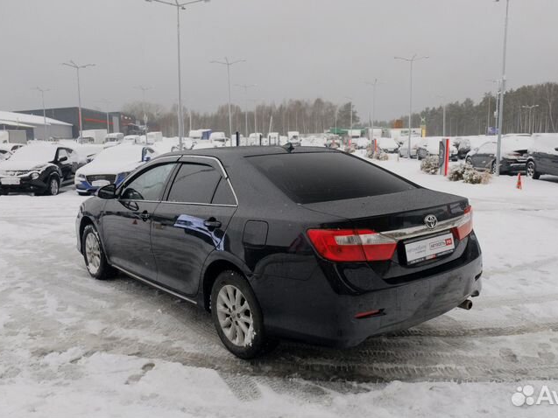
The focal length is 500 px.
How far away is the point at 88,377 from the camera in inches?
140

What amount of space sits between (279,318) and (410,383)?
99 cm

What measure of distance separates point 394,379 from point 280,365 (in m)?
0.83

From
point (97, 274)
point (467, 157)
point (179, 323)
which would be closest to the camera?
point (179, 323)

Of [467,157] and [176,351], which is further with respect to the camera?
[467,157]

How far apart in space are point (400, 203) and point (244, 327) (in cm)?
144

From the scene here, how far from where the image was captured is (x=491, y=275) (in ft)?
19.2

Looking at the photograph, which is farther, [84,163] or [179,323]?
[84,163]

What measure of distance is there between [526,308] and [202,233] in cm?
318

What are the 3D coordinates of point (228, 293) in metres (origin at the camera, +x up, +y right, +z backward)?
(-0.63, -0.38, -3.72)

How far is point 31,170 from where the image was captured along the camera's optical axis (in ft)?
48.4

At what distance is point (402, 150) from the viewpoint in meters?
40.7

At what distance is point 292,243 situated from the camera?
3.16 meters

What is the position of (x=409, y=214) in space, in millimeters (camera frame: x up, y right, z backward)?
(-37, 860, -3253)

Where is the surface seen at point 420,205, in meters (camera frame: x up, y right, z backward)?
(0.03, 0.99, -3.45)

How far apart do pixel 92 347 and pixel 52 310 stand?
1.17 m

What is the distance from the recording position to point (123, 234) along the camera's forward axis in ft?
17.0

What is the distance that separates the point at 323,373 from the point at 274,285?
2.58ft

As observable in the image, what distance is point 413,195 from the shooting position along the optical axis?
3.77 meters

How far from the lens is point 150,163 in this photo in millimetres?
5137

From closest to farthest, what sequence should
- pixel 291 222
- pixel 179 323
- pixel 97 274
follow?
1. pixel 291 222
2. pixel 179 323
3. pixel 97 274

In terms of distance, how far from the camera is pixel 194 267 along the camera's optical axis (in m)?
4.02

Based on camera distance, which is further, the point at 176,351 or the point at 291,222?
the point at 176,351
